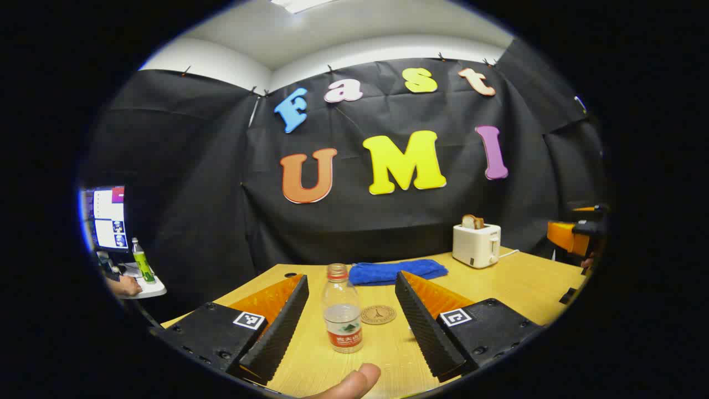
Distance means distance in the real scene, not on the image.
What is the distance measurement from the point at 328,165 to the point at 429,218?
0.522 m

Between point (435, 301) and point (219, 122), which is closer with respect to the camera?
point (435, 301)

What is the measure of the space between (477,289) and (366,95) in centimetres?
106.4

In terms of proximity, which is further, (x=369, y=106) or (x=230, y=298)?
(x=369, y=106)

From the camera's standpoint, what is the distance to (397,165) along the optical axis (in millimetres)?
719

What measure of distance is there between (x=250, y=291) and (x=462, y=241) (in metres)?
0.798

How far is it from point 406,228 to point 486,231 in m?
0.332

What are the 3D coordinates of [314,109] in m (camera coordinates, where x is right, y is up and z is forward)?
(-0.216, 0.601, 0.864)

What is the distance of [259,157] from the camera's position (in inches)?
34.40

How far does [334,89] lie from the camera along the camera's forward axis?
841 mm

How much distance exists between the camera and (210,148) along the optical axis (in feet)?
2.225

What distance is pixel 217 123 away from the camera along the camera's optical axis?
704 mm

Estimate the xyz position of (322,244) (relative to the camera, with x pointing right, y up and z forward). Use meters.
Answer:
(-0.138, -0.215, 0.781)

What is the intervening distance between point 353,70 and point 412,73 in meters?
0.372

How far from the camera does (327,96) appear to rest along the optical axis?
847mm

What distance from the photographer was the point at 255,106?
94.5cm

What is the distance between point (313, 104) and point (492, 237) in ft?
3.707

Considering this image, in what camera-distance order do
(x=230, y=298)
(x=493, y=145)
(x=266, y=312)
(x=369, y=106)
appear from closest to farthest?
(x=266, y=312) → (x=230, y=298) → (x=493, y=145) → (x=369, y=106)

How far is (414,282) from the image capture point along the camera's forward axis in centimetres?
12.2

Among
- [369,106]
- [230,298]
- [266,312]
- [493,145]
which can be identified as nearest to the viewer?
[266,312]

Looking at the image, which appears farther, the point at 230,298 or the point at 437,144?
the point at 437,144

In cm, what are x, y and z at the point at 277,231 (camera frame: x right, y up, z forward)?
(-37.5, -16.8, 82.7)

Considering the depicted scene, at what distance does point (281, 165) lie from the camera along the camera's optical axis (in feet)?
2.820
